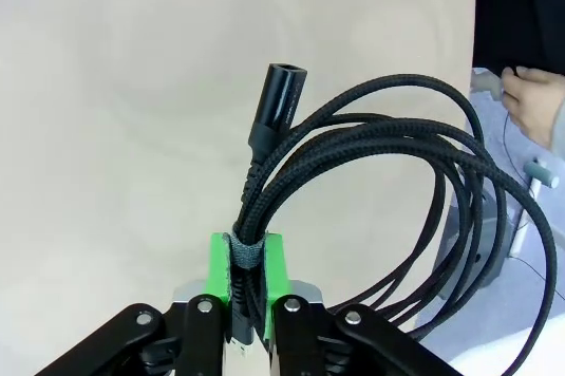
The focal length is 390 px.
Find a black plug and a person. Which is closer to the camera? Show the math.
Black plug: pixel (274, 105), depth ≈ 12.2 cm
Person: pixel (540, 109), depth ≈ 31.7 cm
Depths: 12.2 < 31.7
Answer: black plug
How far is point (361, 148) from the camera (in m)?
0.124
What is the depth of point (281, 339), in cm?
8.9
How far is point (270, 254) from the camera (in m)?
0.126
